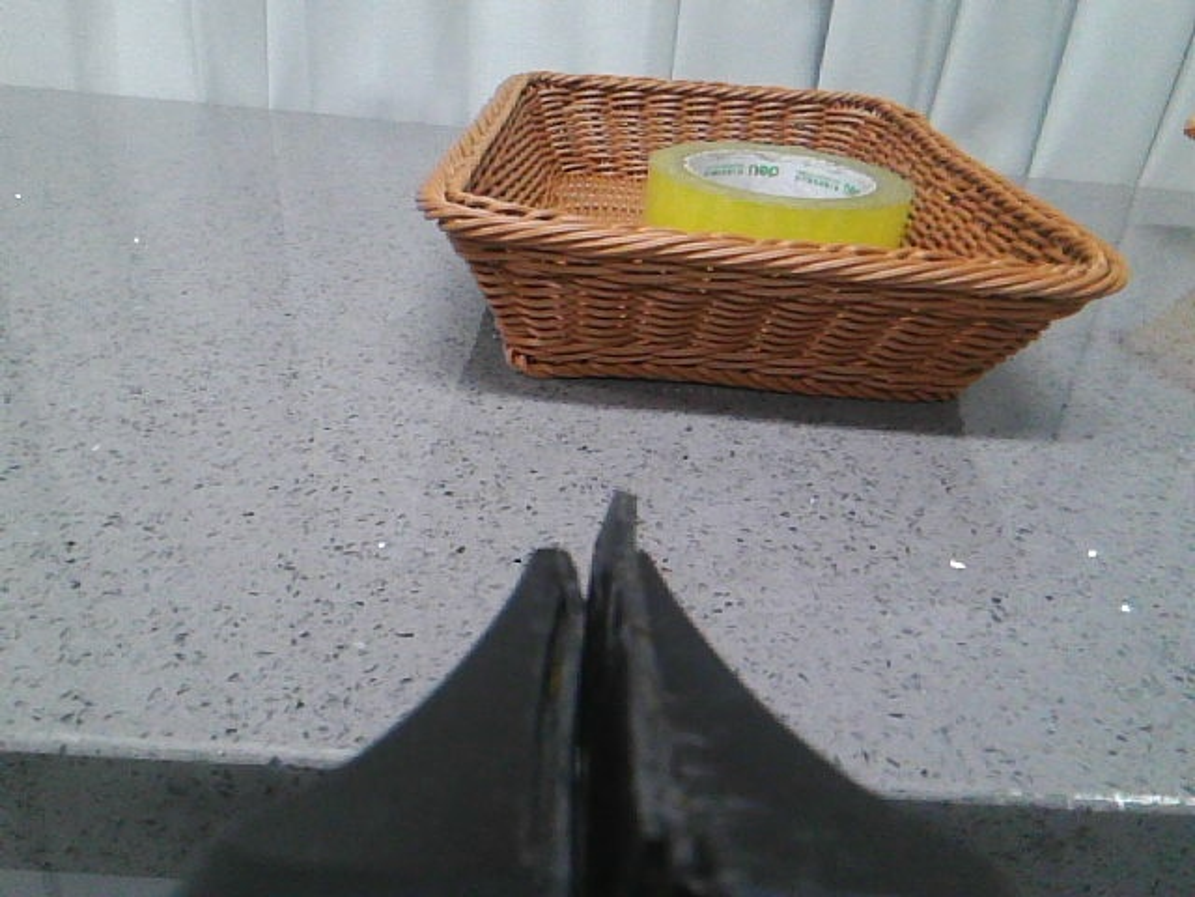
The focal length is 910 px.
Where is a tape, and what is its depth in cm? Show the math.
Pixel: (706, 197)
Opposite edges: (649, 179), (911, 206)
Size in the image = sqrt((911 - 649)**2 + (206 - 179)**2) = 263 px
Physical size ~ 10.4 cm
Distance = focal length * physical size / size in the image = 910 * 10.4 / 263 = 36.0 cm
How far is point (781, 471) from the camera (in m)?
0.295
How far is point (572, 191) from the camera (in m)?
0.549
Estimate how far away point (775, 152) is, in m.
0.427
